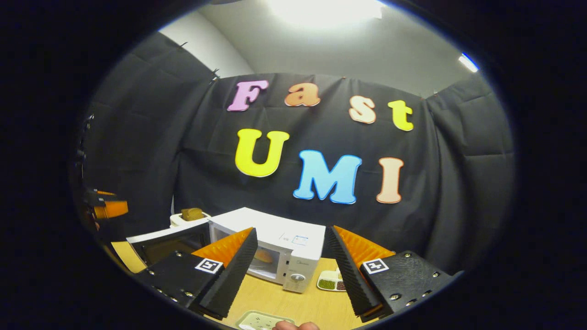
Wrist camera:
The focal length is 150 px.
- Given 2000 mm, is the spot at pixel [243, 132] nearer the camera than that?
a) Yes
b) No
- a)
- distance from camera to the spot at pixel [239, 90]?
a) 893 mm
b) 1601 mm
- a)
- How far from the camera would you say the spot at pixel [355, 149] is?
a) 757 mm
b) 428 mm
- a)
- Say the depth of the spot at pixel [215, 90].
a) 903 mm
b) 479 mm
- a)
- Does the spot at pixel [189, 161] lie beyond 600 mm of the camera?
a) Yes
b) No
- a)
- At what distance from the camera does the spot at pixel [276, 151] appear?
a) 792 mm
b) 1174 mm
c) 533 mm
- a)
